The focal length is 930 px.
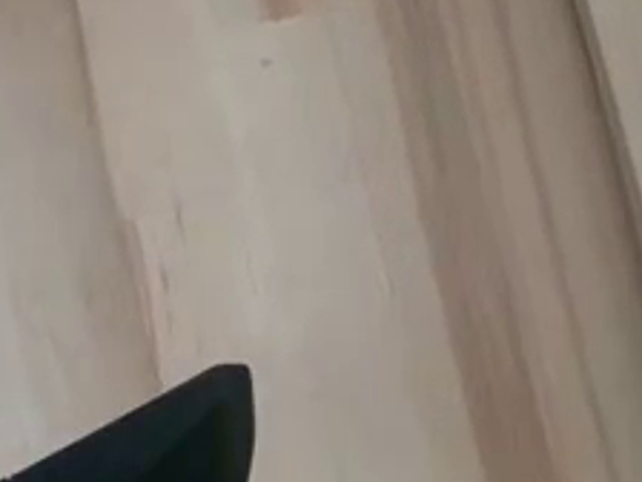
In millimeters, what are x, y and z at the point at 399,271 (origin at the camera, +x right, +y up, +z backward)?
(32, -12, -365)

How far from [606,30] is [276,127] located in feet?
0.43

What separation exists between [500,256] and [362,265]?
5.5 centimetres

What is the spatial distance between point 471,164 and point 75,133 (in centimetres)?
15.3

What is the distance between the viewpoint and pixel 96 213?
366 millimetres

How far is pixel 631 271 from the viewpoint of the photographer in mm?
367

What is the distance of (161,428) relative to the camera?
0.290 feet

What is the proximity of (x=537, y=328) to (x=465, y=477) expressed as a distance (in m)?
0.07

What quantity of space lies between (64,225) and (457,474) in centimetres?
17.6

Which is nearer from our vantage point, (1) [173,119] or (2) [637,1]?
(2) [637,1]

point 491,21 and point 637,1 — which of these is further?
point 491,21

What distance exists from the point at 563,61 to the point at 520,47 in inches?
0.75

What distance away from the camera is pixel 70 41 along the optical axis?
14.75 inches

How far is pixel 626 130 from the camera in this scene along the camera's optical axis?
0.33 meters

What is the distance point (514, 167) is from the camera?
0.37 metres

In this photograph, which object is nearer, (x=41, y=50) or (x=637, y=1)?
(x=637, y=1)

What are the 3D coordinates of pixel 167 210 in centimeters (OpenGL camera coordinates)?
(-5.7, 1.2, -36.7)

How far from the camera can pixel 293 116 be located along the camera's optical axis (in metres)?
0.37

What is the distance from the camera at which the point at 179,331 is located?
1.184 feet

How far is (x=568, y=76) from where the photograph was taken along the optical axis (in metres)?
0.38

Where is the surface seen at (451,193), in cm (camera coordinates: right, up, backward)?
(5.3, 1.9, -36.9)
